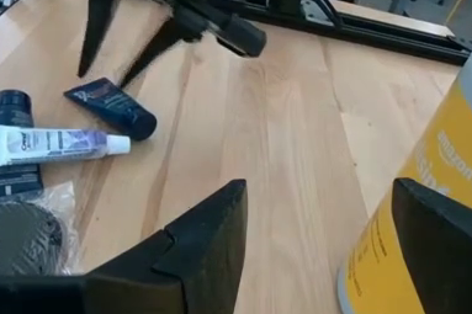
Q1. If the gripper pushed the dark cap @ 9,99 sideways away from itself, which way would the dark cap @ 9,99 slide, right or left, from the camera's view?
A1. left

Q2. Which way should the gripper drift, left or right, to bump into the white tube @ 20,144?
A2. left

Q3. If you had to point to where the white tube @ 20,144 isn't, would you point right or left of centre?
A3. right

